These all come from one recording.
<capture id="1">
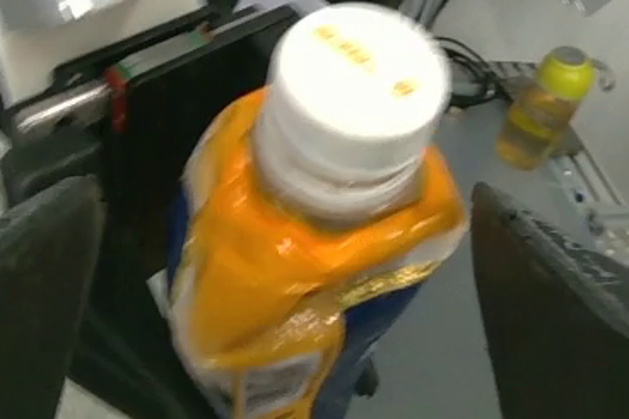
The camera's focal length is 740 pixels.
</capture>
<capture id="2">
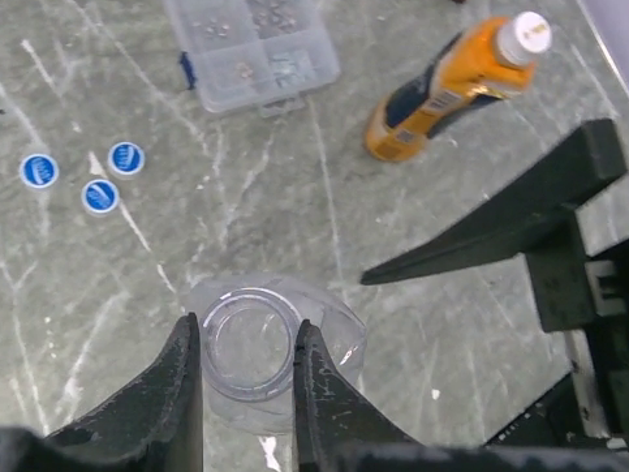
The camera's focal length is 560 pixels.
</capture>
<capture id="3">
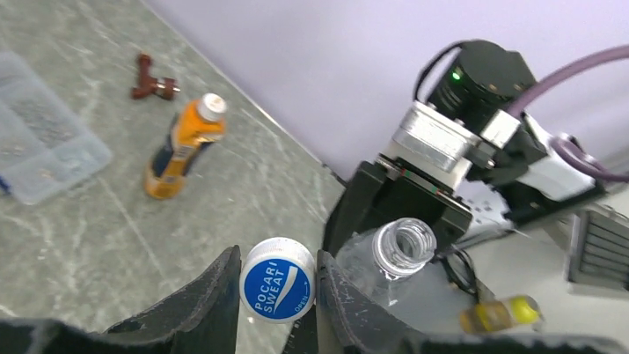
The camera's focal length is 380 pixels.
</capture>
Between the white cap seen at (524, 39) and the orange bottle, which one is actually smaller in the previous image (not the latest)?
the white cap
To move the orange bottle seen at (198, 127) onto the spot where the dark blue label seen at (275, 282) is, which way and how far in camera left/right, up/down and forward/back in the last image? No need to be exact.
right: 12 centimetres / down: 13 centimetres / back: 34 centimetres
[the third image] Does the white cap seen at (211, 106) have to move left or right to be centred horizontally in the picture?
right
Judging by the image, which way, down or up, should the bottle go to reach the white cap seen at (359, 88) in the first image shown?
up
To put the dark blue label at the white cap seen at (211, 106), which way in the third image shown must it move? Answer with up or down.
up
